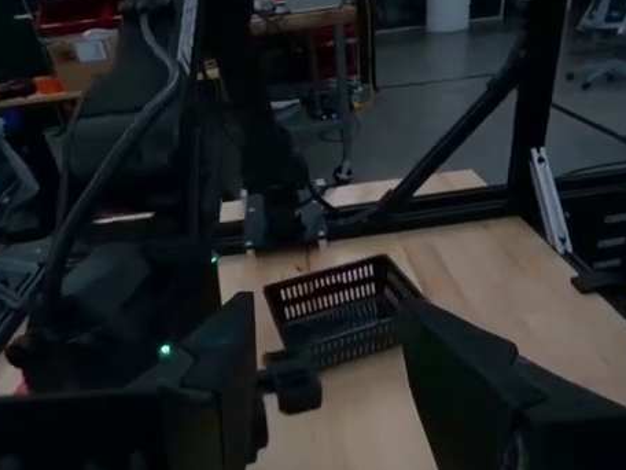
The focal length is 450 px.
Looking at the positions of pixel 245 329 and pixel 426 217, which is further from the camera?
pixel 426 217

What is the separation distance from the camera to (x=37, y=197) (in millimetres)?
2523

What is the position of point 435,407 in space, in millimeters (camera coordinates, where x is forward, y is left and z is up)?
(89, -25, -35)

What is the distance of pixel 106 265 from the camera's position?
0.200 meters

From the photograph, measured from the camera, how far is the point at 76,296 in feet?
0.588

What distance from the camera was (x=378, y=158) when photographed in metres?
3.002

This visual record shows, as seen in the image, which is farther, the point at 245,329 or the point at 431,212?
the point at 431,212

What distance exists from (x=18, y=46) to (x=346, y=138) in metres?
2.743

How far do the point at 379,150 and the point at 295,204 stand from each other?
2.569m

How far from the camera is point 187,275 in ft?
0.759

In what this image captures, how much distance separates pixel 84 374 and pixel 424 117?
3733mm

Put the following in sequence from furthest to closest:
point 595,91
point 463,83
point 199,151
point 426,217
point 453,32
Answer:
point 453,32, point 463,83, point 595,91, point 426,217, point 199,151

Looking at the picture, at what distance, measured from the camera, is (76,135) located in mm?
231

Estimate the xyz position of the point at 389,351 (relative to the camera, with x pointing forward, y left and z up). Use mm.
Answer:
(473, -81, -124)

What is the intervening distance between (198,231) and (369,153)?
2.954m

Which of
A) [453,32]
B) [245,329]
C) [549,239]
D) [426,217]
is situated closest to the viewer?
[245,329]

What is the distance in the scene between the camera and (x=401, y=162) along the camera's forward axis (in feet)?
9.488

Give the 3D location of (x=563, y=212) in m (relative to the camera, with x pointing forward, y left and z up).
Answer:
(0.682, -0.386, 0.035)

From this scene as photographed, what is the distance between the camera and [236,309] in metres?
0.092

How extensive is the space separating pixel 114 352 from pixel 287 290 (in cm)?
34.2

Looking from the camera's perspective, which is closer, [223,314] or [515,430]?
[515,430]

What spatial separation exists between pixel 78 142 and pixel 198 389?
0.691 feet

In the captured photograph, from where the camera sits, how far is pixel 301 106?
3457mm
